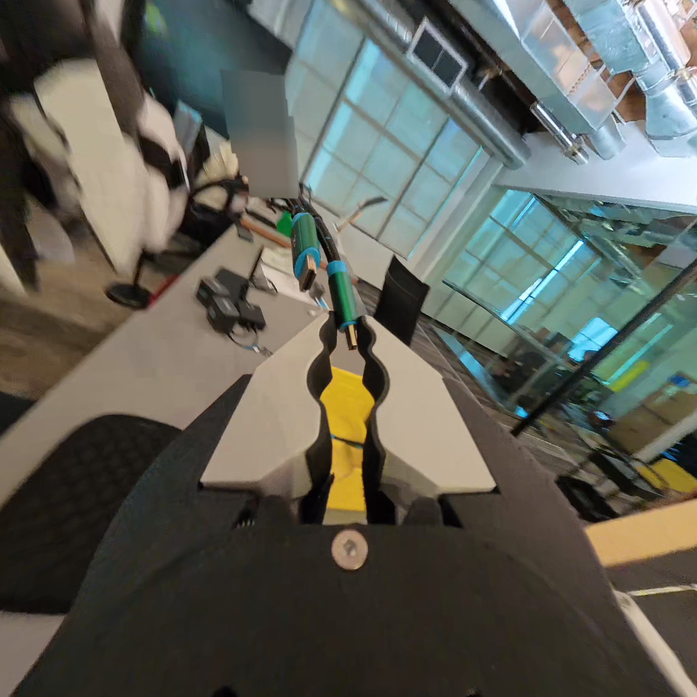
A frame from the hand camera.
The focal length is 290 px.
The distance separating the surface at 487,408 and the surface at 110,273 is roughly three hundred seventy-three centimetres.
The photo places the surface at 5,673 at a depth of nineteen centimetres.
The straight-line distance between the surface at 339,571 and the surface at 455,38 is five hundred twenty-four centimetres.
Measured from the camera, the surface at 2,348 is one hundred nine centimetres away.
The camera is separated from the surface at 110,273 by one hundred seventy-nine centimetres.
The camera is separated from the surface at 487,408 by three hundred forty-eight centimetres.
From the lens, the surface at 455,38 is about three hundred forty-nine centimetres away.
